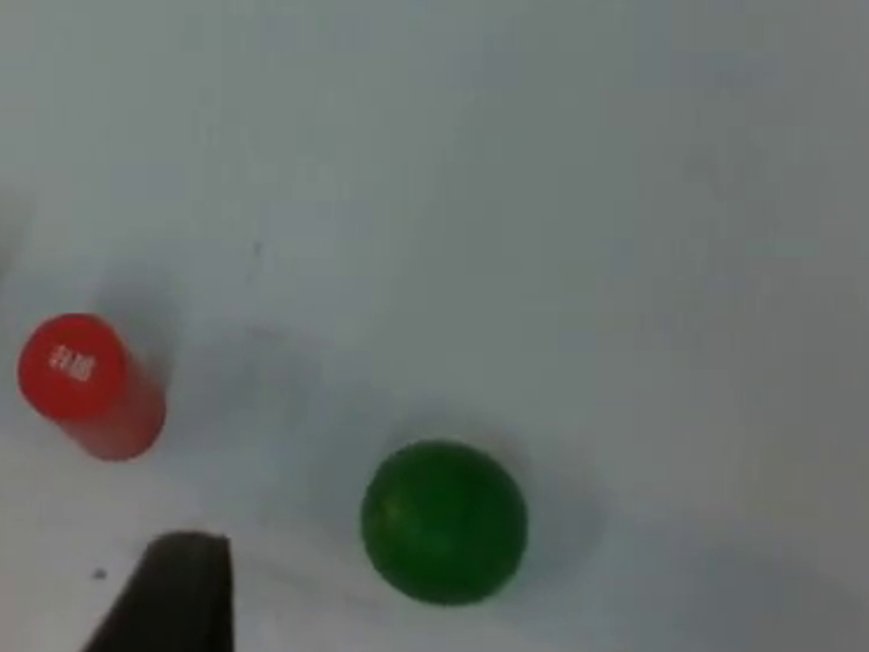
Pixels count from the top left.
(1) If the ball rolls and bumps the cylinder at pixel <89, 384>, does the cylinder at pixel <89, 384> get pushed left or right as the camera sees it?
a. left
b. right
Solution: a
(2) When pixel columns are numbered from the left, which object has the smaller column index, the cylinder at pixel <89, 384> or the ball?
a. the ball
b. the cylinder
Solution: b
